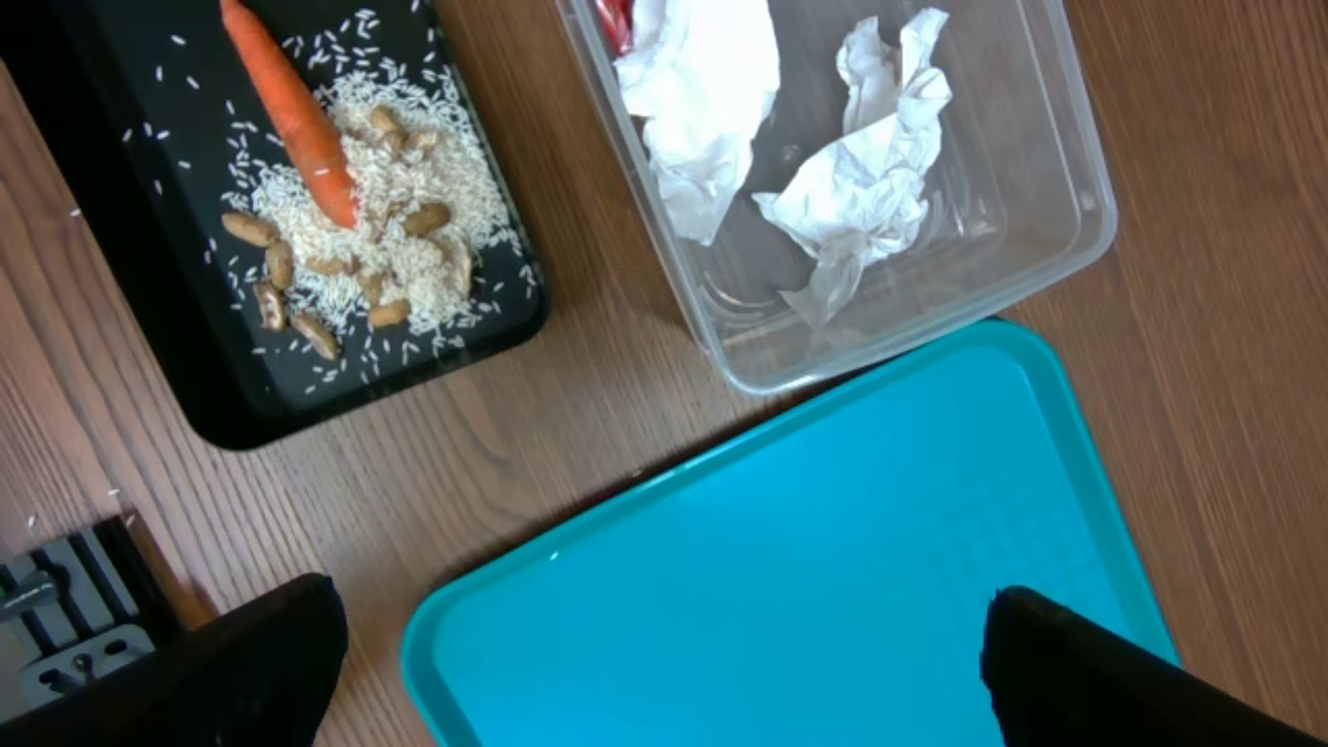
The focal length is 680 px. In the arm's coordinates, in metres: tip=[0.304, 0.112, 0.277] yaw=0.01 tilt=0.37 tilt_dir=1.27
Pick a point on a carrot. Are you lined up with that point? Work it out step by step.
Carrot: at (291, 115)
Spot straight below the gripper: (605, 381)
Gap right in the picture ≈ -0.152 m
Gap up in the picture ≈ 0.132 m
Picture right, in the arm's axes = (cos(yaw), sin(yaw)) = (cos(0.01), sin(0.01)) = (1.000, 0.010)
Picture up, in the arm's axes = (-sin(yaw), cos(yaw)) = (-0.010, 1.000)
Move = gap right × picture right + gap up × picture up = -0.152 × (1.000, 0.010) + 0.132 × (-0.010, 1.000) = (-0.153, 0.130) m
Target = tip + move = (0.304, 0.112) + (-0.153, 0.130) = (0.151, 0.242) m
Distance to move = √((-0.153)² + 0.130²) = 0.201 m
Lined up (within 0.02 m)? 0.201 ≥ 0.02, so no
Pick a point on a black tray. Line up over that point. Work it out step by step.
Black tray: at (144, 312)
Spot straight below the gripper: (605, 381)
Gap right in the picture ≈ -0.224 m
Gap up in the picture ≈ 0.036 m
Picture right, in the arm's axes = (cos(yaw), sin(yaw)) = (cos(0.01), sin(0.01)) = (1.000, 0.010)
Picture up, in the arm's axes = (-sin(yaw), cos(yaw)) = (-0.010, 1.000)
Move = gap right × picture right + gap up × picture up = -0.224 × (1.000, 0.010) + 0.036 × (-0.010, 1.000) = (-0.224, 0.034) m
Target = tip + move = (0.304, 0.112) + (-0.224, 0.034) = (0.080, 0.146) m
Distance to move = √((-0.224)² + 0.034²) = 0.227 m
Lined up before moving (within 0.02 m)? 0.227 ≥ 0.02, so no
